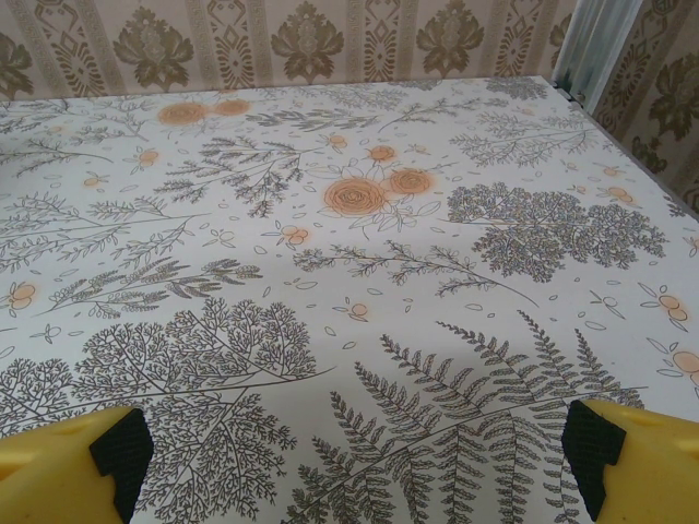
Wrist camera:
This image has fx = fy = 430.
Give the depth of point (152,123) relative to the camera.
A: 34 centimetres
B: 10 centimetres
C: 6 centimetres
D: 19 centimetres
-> A
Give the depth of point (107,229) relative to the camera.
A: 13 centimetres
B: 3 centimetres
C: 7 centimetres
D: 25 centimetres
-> D
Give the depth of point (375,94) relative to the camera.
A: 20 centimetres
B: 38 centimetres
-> B
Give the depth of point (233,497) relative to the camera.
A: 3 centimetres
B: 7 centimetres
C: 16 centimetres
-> C
